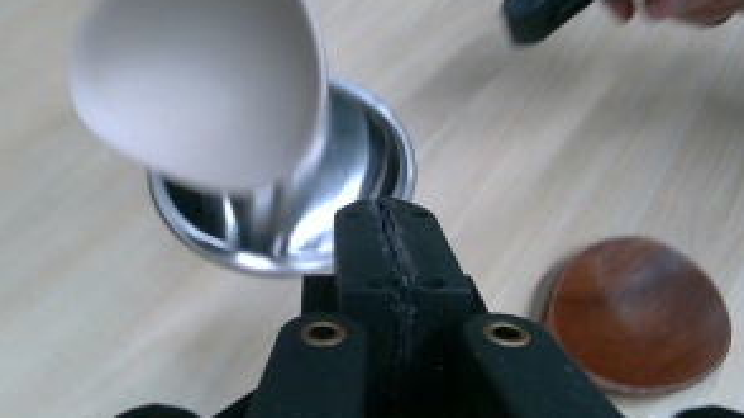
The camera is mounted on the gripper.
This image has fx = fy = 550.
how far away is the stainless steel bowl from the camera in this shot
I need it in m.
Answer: The camera is 0.282 m from the stainless steel bowl.
